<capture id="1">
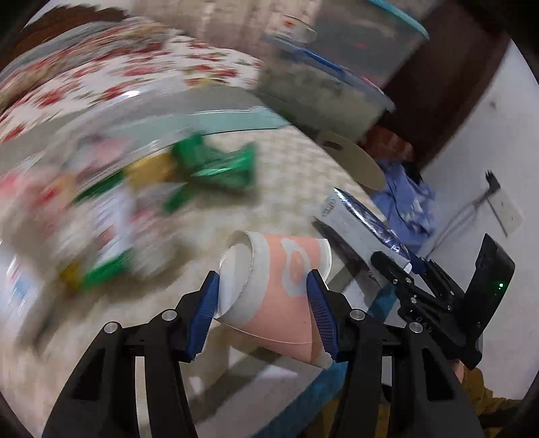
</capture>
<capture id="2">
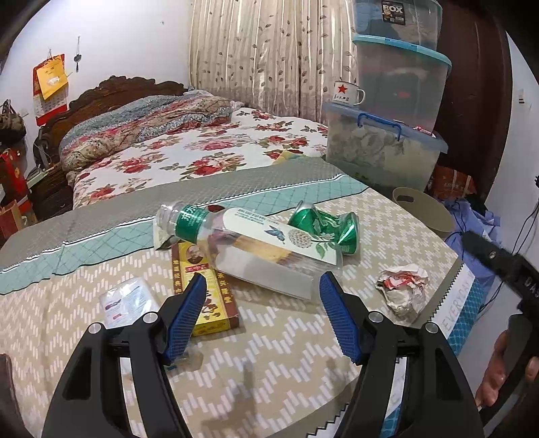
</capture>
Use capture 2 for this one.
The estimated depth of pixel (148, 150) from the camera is 0.99 meters.
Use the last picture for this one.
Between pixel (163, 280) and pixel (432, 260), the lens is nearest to pixel (163, 280).
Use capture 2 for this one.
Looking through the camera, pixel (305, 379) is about 0.15 meters away.
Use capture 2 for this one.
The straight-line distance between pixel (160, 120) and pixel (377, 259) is 1.62 meters.
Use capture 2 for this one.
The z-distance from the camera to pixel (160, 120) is 1.27 meters.
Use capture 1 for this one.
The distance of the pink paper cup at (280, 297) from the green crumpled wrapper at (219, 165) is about 0.15 meters.
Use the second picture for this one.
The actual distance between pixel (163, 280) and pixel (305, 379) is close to 0.20 meters.
